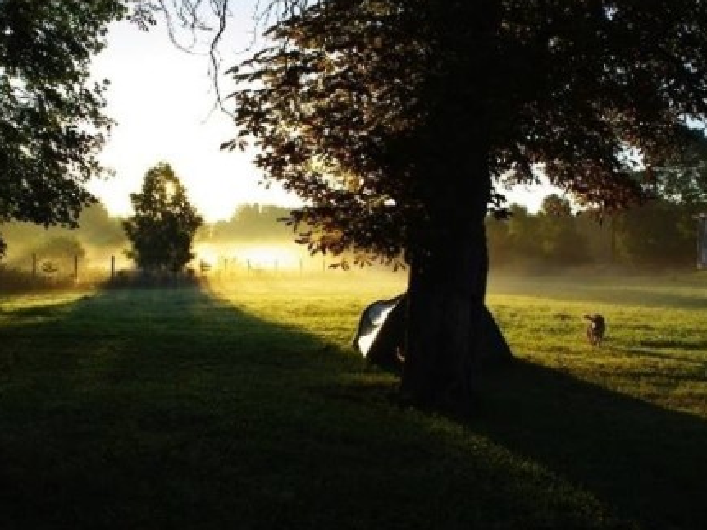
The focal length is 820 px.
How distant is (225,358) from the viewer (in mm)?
14902

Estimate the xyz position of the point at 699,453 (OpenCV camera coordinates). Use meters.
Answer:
(3.69, 2.02, 8.90)

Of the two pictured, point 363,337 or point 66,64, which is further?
point 66,64

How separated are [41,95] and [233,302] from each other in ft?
41.2

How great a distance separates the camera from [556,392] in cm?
1254

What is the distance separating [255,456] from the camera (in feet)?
26.3

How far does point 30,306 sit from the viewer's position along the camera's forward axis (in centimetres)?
2783

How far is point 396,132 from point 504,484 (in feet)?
13.9

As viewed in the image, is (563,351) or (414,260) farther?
(563,351)

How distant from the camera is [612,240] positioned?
8037cm

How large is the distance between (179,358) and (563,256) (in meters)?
65.5

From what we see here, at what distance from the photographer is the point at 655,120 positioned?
12.7m

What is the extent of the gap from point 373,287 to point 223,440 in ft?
135

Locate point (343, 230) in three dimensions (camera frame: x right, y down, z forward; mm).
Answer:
(-124, -430, 10245)

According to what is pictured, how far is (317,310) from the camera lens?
1046 inches

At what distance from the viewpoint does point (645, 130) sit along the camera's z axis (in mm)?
13711

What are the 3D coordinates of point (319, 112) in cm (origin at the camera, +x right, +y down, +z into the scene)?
(-43, -188, 1013)

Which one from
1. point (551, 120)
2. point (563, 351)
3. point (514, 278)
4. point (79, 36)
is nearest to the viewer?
point (551, 120)

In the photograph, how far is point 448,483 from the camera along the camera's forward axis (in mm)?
7408

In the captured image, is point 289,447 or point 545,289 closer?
point 289,447

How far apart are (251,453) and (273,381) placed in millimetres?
4353

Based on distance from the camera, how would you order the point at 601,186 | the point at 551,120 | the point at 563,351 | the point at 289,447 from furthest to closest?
the point at 563,351
the point at 601,186
the point at 551,120
the point at 289,447

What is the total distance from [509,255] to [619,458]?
7005cm
